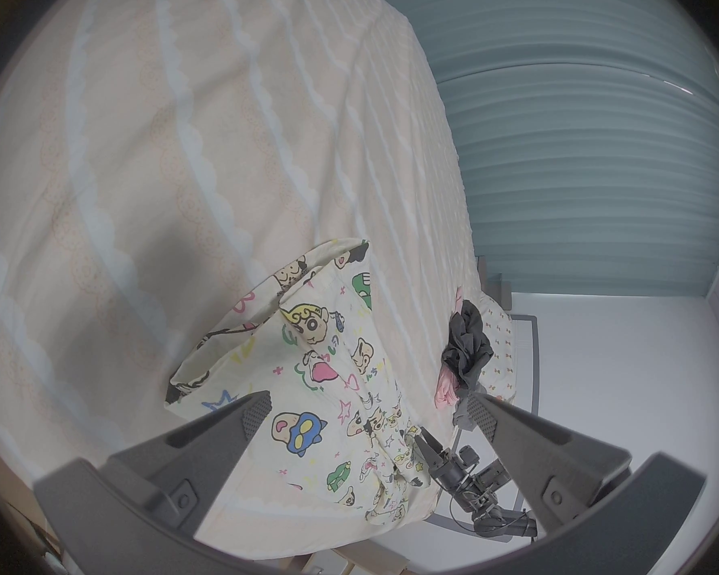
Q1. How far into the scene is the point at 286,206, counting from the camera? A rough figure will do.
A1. It's roughly 0.17 meters from the lens.

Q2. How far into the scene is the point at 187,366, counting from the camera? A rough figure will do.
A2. It's roughly 0.10 meters from the lens.

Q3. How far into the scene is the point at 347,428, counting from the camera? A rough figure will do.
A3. It's roughly 0.20 meters from the lens.

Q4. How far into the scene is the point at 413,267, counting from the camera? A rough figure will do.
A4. It's roughly 0.39 meters from the lens.

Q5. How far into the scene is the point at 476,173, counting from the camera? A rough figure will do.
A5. It's roughly 1.15 meters from the lens.

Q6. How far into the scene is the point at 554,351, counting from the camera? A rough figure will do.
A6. It's roughly 1.05 meters from the lens.

